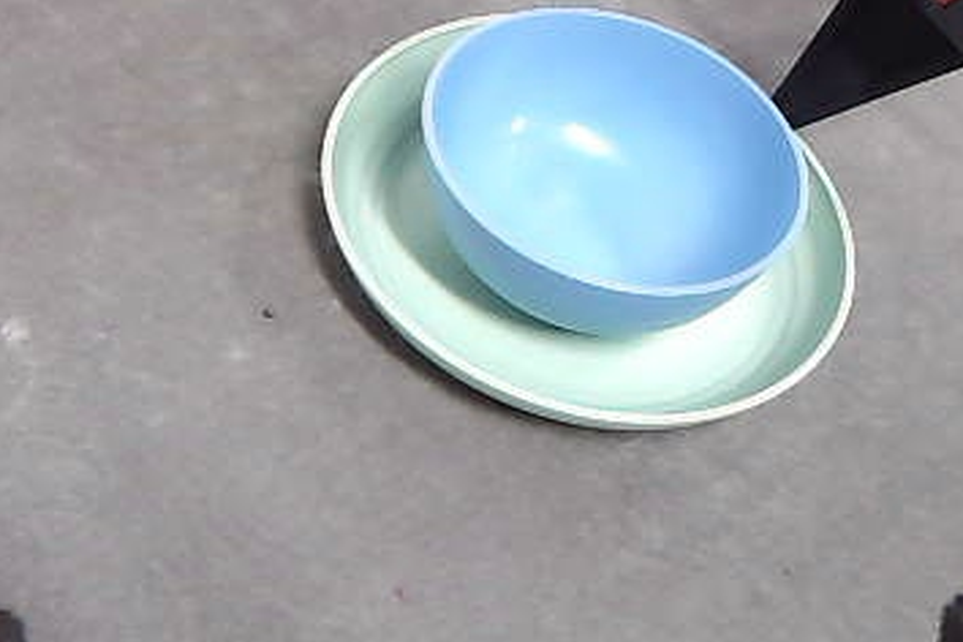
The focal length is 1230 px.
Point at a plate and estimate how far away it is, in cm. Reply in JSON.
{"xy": [695, 374], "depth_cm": 43.2}
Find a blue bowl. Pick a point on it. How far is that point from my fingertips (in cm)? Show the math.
Where the fingertips would meet: at (498, 638), depth ≈ 12.3 cm
Blue bowl: at (616, 170), depth ≈ 47.8 cm
Forward = object depth − fingertip depth = 47.8 − 12.3 = 35.5 cm
Right of the fingertips ≈ 4.9 cm
Down from the fingertips ≈ -9.6 cm
Straight-line distance = √(forward² + right² + down²) = √(35.5² + 4.9² + (-9.6)²) = 37.1 cm
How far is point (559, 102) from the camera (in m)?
0.474
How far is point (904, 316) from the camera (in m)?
0.483
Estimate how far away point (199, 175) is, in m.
0.451
